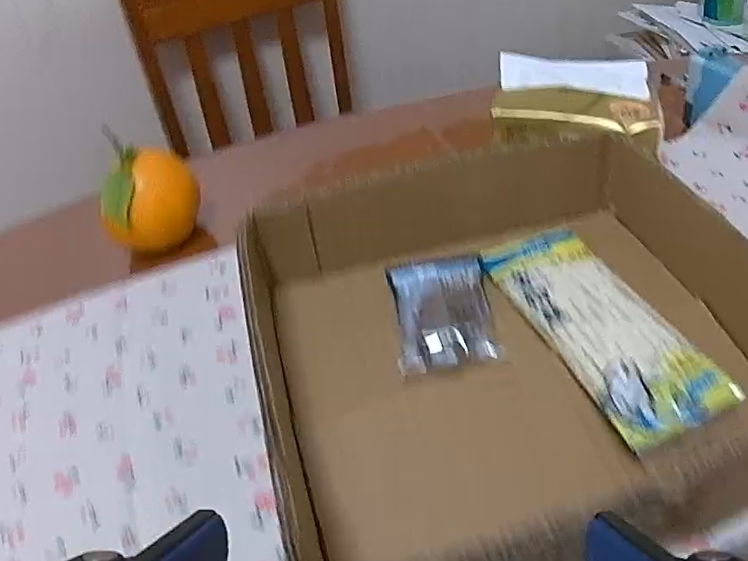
Query: Which side of the long yellow-and-white fish snack pack would I tap, left or right as seen in the image, to move it closer to the orange at (152, 199)?
Result: right
Query: Suppose you stand behind the camera facing the same way. Which shoulder, left or right, is the orange at (152, 199) closer to?
Result: left
Query: Which of the long yellow-and-white fish snack pack or the small dark silver snack packet at (445, 319) would come nearer the other if slid leftward in the camera's view?
Result: the long yellow-and-white fish snack pack
Query: If the photo were mistakenly rotated 180 degrees and then flipped left-to-right, which side of centre would the shallow cardboard box at (718, 479) be on, right or left?
Result: right
